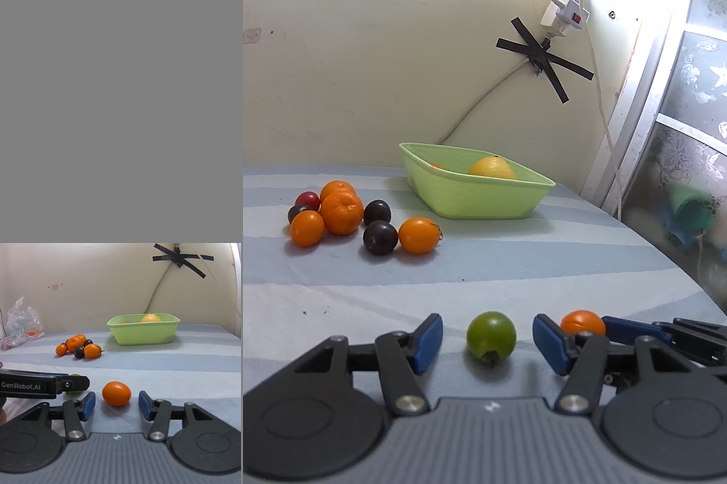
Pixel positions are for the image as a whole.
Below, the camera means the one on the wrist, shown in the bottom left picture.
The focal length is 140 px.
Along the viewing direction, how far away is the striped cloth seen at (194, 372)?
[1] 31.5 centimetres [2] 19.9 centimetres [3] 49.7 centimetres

2

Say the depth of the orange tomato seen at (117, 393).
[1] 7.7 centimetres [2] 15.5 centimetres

2

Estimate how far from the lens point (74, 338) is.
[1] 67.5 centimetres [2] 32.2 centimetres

2

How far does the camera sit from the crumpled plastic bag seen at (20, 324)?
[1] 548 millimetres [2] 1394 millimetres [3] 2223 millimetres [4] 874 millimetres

1

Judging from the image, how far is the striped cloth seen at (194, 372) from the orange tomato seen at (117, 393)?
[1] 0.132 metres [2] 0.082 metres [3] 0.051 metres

1

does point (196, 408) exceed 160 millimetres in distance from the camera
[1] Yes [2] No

2

